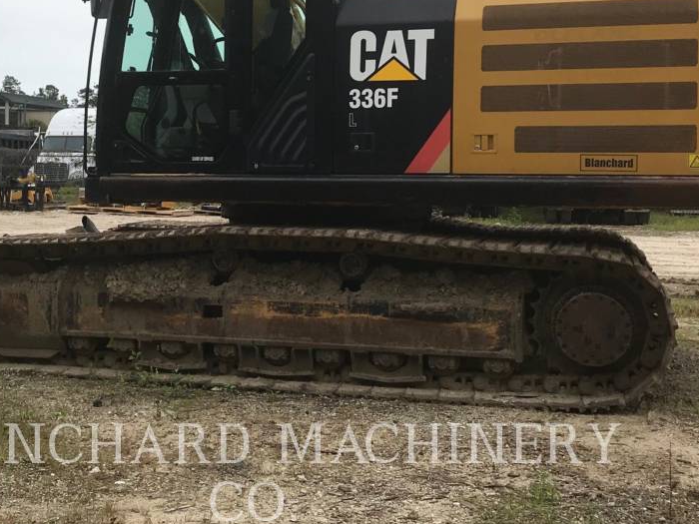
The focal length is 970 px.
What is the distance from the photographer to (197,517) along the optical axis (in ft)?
13.1

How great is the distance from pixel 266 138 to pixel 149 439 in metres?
2.12

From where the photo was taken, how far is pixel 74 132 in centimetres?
4178

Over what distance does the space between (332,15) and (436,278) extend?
1.75 meters

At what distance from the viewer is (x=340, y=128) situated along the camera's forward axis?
6.04 metres

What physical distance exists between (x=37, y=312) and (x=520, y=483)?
135 inches

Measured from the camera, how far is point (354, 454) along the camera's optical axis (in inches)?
194

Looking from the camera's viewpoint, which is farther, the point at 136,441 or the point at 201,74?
the point at 201,74

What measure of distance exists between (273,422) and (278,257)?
127 cm

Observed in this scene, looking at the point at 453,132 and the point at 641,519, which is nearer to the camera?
the point at 641,519

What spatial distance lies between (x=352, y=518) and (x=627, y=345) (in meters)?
2.50

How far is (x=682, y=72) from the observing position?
5729mm

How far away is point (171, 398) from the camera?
5802mm

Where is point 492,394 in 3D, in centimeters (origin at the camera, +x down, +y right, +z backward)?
(78, 83, -596)

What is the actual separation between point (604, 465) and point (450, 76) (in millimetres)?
2389

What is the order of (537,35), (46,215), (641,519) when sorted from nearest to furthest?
(641,519), (537,35), (46,215)

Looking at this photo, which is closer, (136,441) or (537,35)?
(136,441)

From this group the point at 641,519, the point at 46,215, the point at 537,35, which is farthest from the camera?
the point at 46,215

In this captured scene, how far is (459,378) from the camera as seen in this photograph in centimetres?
611

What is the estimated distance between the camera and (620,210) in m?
6.20

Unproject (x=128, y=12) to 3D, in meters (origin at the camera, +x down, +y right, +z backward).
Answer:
(-1.65, -1.45, -6.20)

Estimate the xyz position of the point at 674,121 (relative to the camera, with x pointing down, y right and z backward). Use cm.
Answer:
(-81, 184, -578)

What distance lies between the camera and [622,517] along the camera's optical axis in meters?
4.20
